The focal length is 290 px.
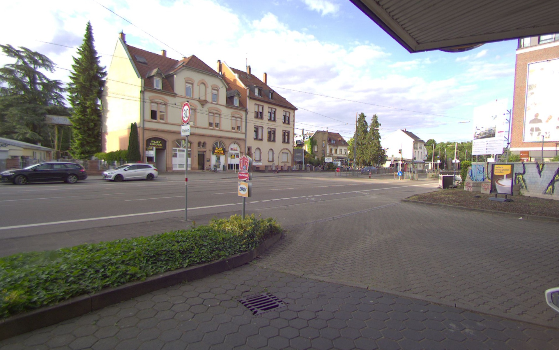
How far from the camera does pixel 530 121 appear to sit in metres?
31.8

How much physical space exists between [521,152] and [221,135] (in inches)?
1423

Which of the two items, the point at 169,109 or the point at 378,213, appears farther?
the point at 169,109

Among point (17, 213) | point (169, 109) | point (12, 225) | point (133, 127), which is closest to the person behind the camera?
point (12, 225)

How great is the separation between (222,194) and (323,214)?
6.44 metres

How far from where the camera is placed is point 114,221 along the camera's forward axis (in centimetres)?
834

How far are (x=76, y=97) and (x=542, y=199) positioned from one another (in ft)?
158

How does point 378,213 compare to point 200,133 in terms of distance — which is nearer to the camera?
point 378,213

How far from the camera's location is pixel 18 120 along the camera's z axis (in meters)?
57.0

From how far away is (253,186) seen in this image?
18786 millimetres

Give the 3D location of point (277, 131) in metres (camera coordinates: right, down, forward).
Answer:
(-0.69, -7.64, 50.59)

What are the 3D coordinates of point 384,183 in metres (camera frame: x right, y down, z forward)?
(9.14, 0.58, 25.59)

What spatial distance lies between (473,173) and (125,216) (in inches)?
802

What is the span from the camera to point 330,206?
38.5ft

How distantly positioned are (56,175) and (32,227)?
1647cm

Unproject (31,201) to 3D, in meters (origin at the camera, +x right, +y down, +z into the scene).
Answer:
(-9.29, 0.89, 10.64)

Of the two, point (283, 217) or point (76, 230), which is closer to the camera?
point (76, 230)

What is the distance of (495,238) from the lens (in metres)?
6.34

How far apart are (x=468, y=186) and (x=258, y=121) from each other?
33.6m

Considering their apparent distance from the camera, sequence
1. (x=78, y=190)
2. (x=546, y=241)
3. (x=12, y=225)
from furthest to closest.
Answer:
(x=78, y=190)
(x=12, y=225)
(x=546, y=241)

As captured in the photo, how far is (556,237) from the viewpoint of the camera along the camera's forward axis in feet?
20.3

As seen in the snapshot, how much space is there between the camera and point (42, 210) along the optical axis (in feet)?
30.4

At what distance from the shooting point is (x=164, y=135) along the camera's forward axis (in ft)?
114
